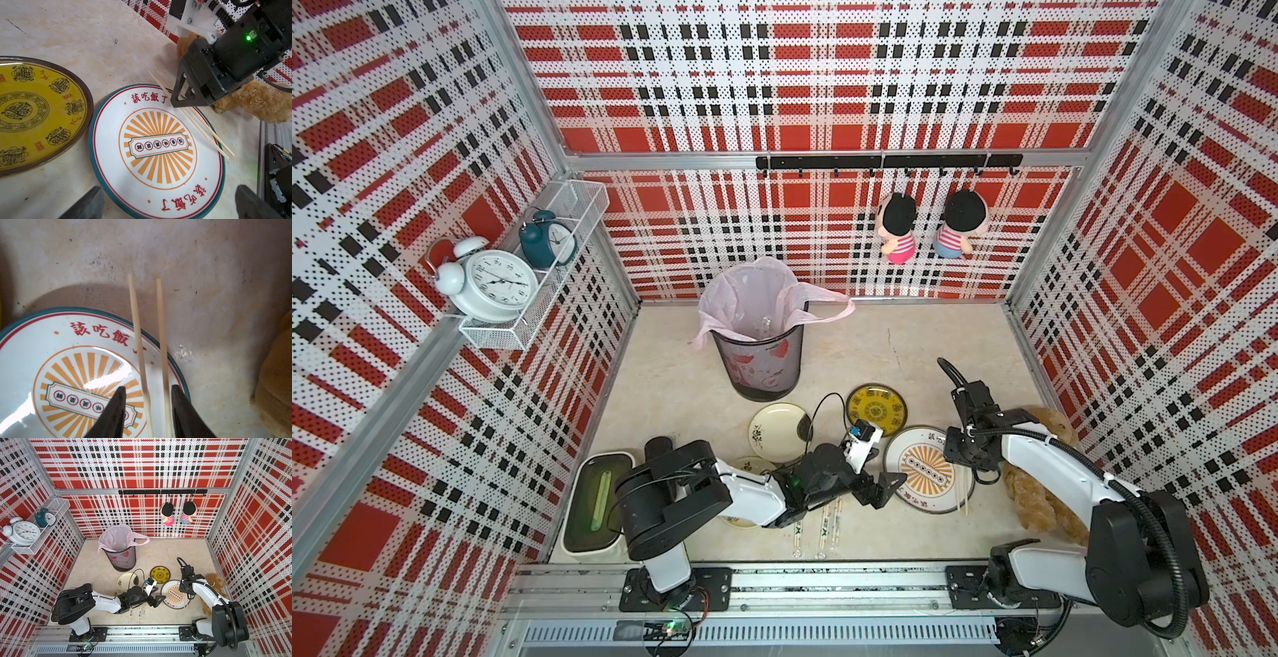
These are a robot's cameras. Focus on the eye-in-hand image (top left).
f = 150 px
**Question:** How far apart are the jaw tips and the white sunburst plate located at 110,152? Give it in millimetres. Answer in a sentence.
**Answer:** I estimate 112 millimetres.

